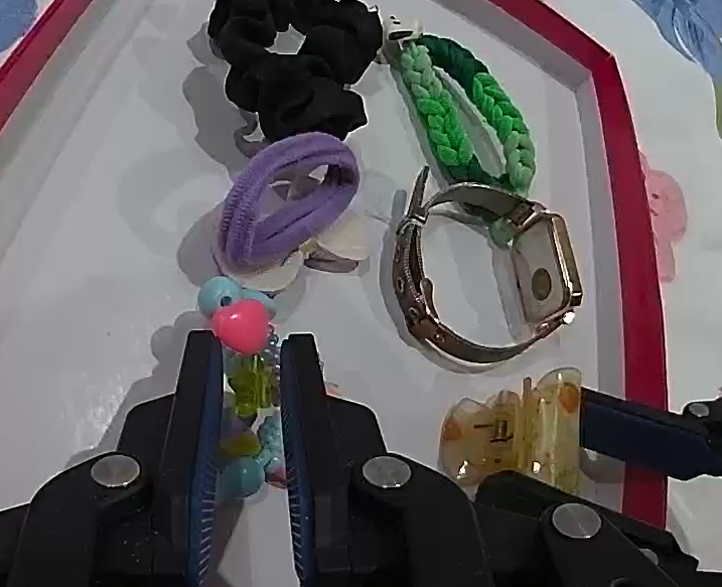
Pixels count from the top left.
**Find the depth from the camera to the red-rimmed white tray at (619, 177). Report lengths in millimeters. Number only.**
246

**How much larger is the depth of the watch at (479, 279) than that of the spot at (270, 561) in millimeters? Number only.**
67

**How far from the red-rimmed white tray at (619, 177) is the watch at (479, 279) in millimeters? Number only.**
96

